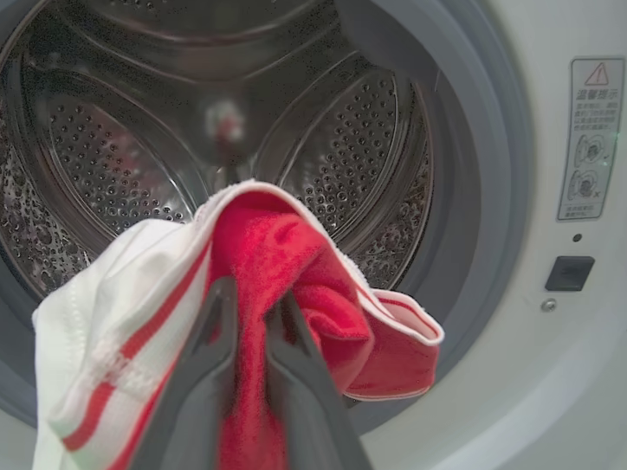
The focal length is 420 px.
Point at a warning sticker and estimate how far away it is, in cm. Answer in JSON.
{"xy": [597, 71], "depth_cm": 17.5}
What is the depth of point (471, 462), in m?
0.28
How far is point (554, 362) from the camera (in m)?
0.25
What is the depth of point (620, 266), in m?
0.22
